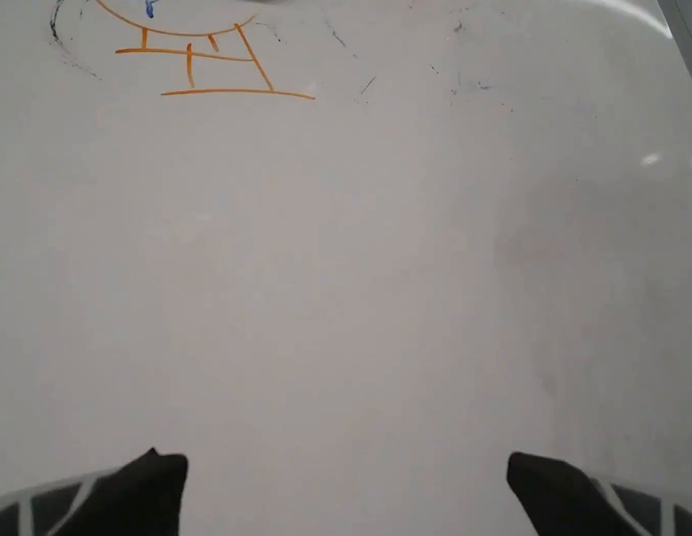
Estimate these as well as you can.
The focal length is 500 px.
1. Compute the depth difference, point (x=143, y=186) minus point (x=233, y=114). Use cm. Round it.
-5 cm
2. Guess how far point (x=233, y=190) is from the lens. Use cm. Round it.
31 cm
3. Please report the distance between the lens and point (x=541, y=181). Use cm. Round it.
48 cm
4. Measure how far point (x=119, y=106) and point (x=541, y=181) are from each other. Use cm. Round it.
38 cm
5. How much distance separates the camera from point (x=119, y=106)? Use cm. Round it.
28 cm
